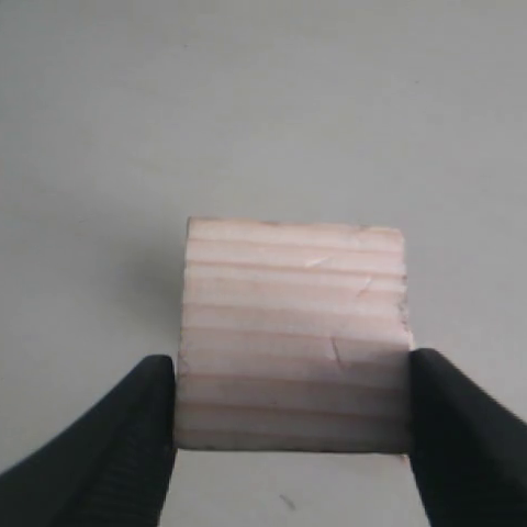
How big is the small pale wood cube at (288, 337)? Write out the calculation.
True size ~ 4.6 cm
Endpoints: (181, 333), (411, 343)
Size in pixels = sqrt((411 - 181)**2 + (343 - 333)**2) = 230 px
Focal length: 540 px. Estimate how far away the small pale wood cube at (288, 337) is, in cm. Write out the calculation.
Distance = focal length * true size / size in pixels = 540 * 4.6 / 230 = 10.8 cm
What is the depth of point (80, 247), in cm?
50.7
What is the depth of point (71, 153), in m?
0.55
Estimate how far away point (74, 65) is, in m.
0.59
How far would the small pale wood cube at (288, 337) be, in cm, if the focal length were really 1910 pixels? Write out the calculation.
Distance = focal length * true size / size in pixels = 1910 * 4.6 / 230 = 38.2 cm
